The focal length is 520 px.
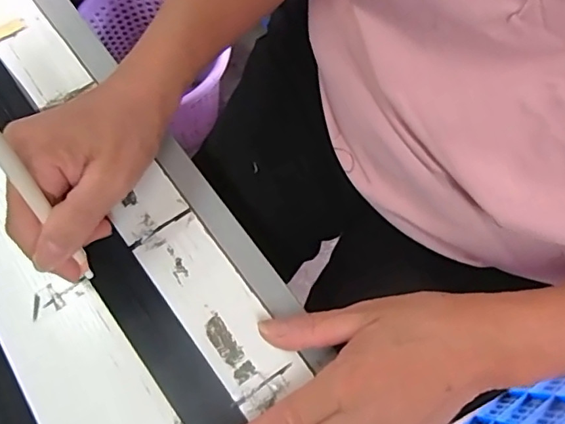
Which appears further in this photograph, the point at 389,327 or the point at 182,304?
the point at 182,304

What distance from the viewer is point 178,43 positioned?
31.1 centimetres

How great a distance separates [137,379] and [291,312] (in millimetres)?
99

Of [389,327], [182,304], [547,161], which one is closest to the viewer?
[547,161]

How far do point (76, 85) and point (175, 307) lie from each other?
167 millimetres

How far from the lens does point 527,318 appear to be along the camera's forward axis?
290 mm

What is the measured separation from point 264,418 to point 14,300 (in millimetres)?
167

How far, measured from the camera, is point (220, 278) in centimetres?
32.3

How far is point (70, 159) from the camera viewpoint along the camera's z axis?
0.266 metres

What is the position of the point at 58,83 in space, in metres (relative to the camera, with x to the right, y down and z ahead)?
(-0.154, -0.088, 0.352)

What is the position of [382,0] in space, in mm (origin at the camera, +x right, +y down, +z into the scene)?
(52, -110, 271)

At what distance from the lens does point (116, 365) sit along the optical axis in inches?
12.01

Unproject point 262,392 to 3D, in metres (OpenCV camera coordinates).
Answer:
(-0.012, 0.107, 0.305)

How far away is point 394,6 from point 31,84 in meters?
0.245

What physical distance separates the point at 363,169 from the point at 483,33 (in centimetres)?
16.8

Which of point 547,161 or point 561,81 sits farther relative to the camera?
point 547,161

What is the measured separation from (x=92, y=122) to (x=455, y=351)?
23.1cm

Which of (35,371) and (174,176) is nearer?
(35,371)

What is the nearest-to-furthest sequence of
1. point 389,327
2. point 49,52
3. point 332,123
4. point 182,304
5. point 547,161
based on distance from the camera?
point 547,161, point 389,327, point 182,304, point 49,52, point 332,123

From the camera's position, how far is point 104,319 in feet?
1.016

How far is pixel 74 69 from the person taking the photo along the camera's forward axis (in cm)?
35.3

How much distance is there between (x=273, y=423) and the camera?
28.4cm

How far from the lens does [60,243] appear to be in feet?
0.884
